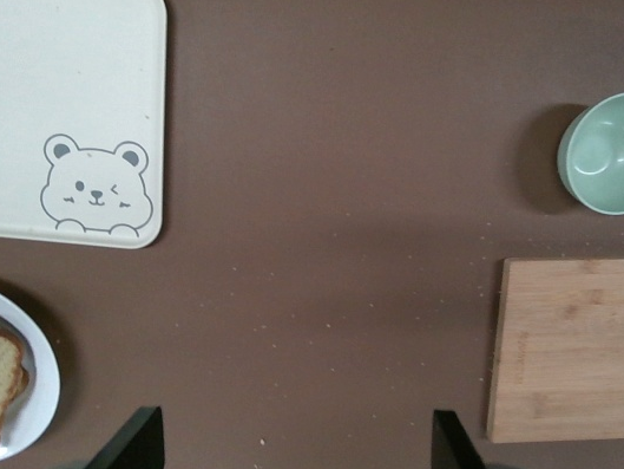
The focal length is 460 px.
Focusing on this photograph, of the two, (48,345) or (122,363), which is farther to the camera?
(122,363)

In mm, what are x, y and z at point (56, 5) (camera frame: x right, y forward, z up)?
(-246, 457, 220)

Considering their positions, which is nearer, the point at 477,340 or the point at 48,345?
the point at 48,345

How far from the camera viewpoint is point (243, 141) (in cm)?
48.7

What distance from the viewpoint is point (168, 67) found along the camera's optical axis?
1.547ft

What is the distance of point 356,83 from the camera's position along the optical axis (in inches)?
18.76

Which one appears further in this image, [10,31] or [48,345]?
[48,345]

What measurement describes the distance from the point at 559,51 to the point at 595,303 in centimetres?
28.3

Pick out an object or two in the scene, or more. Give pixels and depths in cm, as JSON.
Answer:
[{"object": "plate", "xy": [40, 398], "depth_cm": 51.6}]

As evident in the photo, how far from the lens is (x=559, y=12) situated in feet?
1.523

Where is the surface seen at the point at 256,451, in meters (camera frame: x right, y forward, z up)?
(-0.070, 0.562, -0.272)

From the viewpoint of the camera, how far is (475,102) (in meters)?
0.481

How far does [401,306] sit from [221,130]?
0.279m

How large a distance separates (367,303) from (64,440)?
1.332ft

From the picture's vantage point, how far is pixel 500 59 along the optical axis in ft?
1.550

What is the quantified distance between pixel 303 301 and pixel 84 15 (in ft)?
1.193

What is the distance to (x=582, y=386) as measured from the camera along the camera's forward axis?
0.534m

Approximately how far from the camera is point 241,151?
1.605 feet
